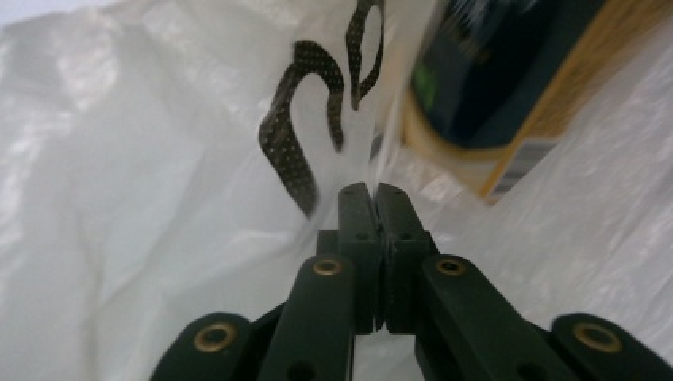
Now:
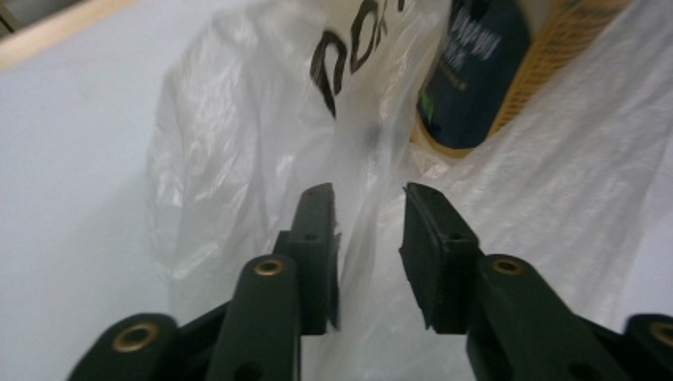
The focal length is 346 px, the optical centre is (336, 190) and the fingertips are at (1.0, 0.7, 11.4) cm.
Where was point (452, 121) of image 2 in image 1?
[465, 106]
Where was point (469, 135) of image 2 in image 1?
[488, 128]
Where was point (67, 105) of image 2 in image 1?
out of view
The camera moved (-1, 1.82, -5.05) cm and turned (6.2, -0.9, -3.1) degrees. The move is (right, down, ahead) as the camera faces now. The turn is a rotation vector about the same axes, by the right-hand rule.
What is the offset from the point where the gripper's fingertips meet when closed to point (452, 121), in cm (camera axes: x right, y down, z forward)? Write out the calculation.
Same point in image 1: (465, 106)
Lens distortion: small
Corrected for the turn = (465, 106) rotated by (-6.2, 0.9, 3.1) degrees = (472, 151)
Shift in y = 151 − 121 = 30 px
Pixels from centre = 151 − 190 = -39 px
Depth = (focal length × move down − pixels from centre × move ahead) ÷ shift = (346 × 1.82 − (-39) × (-5.05)) ÷ 30 = (629.72 − 196.95) ÷ 30 = 432.77 ÷ 30 = 14.4 cm
Right of the camera = (x − centre x) × depth ÷ focal length = (452 − 336) × 14.4 ÷ 346 = 4.8 cm
Down from the camera = (y − centre y) × depth ÷ focal length = (121 − 190) × 14.4 ÷ 346 = -2.9 cm
Offset = (right, down, depth) − fingertips = (4.8, -2.9, 14.4) − (1.0, 0.7, 11.4) = (3.8, -3.6, 3.0) cm
Between the fingers? no
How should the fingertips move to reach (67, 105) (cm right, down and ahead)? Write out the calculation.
Same point in image 1: out of view, so can't triangulate
Depth by eye ≈ 21.1 cm
Right of the camera ≈ -16.6 cm
Down from the camera ≈ -5.3 cm
Offset = (right, down, depth) − fingertips = (-16.6, -5.3, 21.1) − (1.0, 0.7, 11.4) = (-17.6, -6.0, 9.7) cm
Between the fingers? no
